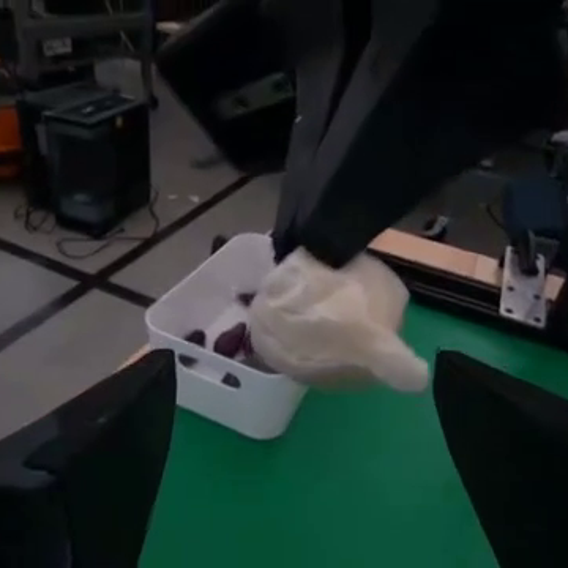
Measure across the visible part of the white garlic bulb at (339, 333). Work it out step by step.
Real size: about 2.6 cm
Edge pixels: (335, 384), (346, 265)
Apparent size = sqrt((346 - 335)^2 + (384 - 265)^2) = 120 px
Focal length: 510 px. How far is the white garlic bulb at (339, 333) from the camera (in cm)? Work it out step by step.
Distance = focal length * real size / apparent size = 510 * 2.6 / 120 = 11.1 cm
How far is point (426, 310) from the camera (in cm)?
61.4
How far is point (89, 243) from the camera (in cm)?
232.3
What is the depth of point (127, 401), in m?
0.079
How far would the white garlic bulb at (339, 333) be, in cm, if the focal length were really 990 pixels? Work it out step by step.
Distance = focal length * real size / apparent size = 990 * 2.6 / 120 = 21.4 cm
